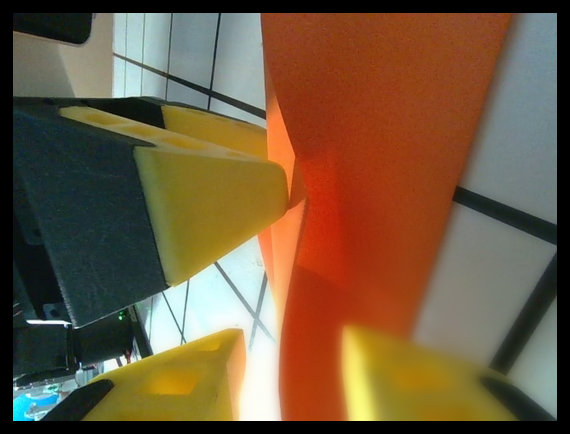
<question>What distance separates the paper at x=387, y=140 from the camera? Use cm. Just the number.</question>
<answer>10.1</answer>
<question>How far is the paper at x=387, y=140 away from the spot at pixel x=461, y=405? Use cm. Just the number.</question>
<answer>7.1</answer>
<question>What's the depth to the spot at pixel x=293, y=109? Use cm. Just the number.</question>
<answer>13.3</answer>
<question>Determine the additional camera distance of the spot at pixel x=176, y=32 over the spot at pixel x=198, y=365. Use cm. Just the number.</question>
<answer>19.2</answer>
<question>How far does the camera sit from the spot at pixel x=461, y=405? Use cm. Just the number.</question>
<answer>5.7</answer>
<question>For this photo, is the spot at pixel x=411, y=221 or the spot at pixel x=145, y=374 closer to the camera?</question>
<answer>spot at pixel x=145, y=374</answer>
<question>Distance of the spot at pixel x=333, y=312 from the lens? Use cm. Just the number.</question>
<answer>12.4</answer>
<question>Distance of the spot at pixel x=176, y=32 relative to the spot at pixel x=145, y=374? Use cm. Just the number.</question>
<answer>27.1</answer>
